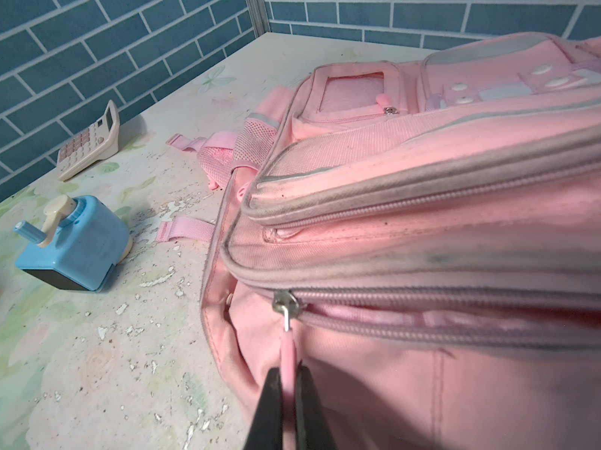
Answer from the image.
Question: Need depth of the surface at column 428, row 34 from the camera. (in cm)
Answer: 46.4

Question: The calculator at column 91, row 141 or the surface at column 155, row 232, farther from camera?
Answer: calculator at column 91, row 141

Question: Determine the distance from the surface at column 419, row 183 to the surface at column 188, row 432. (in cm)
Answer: 21.7

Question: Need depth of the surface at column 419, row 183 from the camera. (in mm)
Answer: 103

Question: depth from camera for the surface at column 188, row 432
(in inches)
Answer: 6.9

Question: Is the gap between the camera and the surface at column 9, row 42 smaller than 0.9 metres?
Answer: yep

